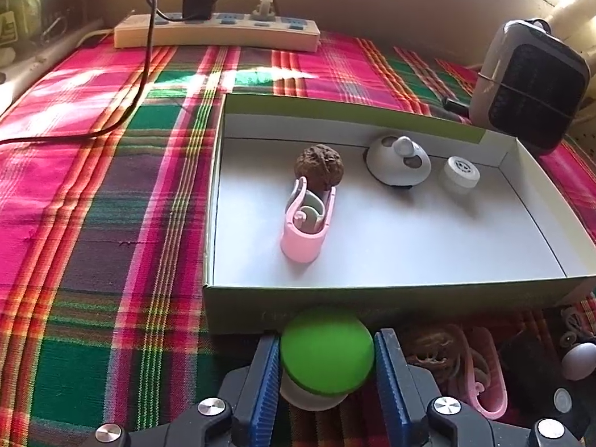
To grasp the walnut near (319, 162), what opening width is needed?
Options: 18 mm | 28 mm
28 mm
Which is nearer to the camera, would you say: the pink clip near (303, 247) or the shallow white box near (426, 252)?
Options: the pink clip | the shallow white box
the pink clip
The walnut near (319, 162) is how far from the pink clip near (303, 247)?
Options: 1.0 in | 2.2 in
2.2 in
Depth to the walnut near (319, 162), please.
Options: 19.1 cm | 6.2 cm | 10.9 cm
19.1 cm
